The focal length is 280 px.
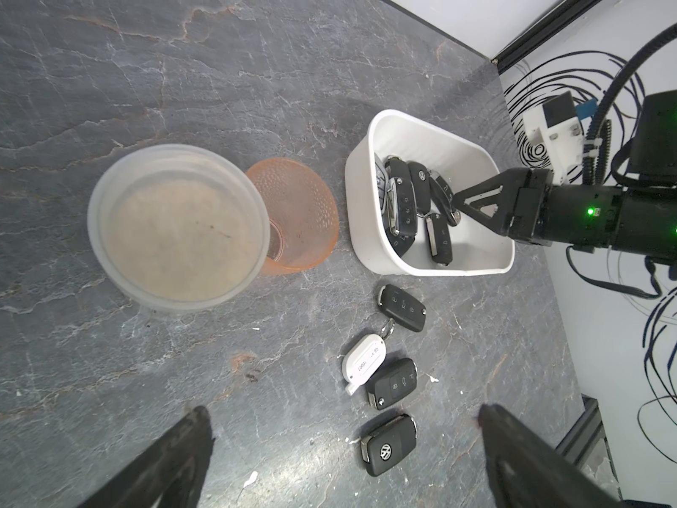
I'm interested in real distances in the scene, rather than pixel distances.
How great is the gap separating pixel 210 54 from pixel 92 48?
0.288ft

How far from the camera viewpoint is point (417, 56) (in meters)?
0.464

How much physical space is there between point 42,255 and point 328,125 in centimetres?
27.0

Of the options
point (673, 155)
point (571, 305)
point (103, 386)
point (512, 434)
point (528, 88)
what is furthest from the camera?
point (528, 88)

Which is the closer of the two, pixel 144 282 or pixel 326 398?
pixel 144 282

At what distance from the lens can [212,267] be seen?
0.118 metres

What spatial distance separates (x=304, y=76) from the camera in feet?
1.070

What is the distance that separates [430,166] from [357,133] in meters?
0.116

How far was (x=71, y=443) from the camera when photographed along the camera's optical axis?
6.74 inches

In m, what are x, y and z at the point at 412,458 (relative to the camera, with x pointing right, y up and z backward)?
(0.079, -0.205, -0.301)

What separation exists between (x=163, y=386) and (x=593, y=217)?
386mm

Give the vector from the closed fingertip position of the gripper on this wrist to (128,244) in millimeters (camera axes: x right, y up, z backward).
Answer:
(-78, 54, -10)

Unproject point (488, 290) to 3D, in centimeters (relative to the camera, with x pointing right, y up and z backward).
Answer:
(23.7, -5.4, -44.4)

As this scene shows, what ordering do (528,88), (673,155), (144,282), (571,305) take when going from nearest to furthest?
(144,282), (673,155), (571,305), (528,88)

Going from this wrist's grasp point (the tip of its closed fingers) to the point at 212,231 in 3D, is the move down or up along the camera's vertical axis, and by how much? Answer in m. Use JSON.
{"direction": "up", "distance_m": 0.060}

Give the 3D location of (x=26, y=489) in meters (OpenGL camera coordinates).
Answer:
(-0.172, -0.121, -0.159)

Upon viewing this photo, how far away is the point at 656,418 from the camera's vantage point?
1.666 feet

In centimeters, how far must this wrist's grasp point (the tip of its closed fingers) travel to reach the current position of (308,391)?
17.5

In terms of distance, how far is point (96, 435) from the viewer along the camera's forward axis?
177 mm

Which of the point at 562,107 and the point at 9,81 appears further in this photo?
the point at 562,107

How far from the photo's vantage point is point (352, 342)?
11.40 inches

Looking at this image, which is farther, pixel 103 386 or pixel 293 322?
pixel 293 322

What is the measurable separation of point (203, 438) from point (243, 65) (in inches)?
12.00

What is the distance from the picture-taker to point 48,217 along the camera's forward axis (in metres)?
0.186

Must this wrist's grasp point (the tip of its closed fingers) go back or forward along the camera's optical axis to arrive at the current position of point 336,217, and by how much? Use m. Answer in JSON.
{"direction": "forward", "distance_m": 0.117}

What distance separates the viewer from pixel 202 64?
0.262 m

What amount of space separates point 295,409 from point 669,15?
811mm
